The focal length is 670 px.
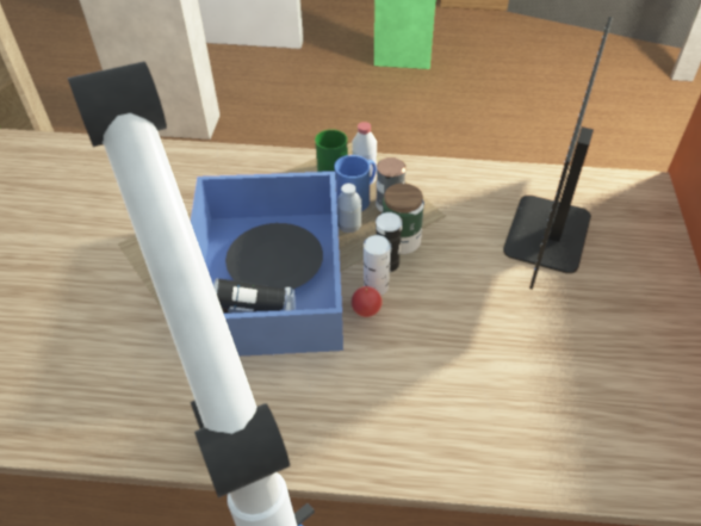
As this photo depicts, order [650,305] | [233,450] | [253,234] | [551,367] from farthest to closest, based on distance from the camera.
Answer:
[253,234] > [650,305] > [551,367] > [233,450]

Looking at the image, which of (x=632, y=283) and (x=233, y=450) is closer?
(x=233, y=450)

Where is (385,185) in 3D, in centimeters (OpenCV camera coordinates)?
(8.0, -17.4, 151.3)

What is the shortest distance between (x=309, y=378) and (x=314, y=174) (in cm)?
46.8

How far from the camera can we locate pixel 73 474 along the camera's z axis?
116.0 cm

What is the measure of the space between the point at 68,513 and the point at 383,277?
108.8 cm

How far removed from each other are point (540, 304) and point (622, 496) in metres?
0.425

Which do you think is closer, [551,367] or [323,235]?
[551,367]

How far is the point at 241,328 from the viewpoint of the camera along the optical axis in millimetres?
1248

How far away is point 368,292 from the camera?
1.341m

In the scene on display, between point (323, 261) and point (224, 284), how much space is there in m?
0.297

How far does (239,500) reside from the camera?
61.0 cm

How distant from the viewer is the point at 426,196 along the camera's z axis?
1623 mm

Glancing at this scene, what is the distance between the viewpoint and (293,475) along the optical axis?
3.748 feet

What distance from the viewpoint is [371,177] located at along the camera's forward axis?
1612 millimetres

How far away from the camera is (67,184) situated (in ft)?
5.469

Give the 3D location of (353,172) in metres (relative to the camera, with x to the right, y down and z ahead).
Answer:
(0.008, -0.213, 1.593)
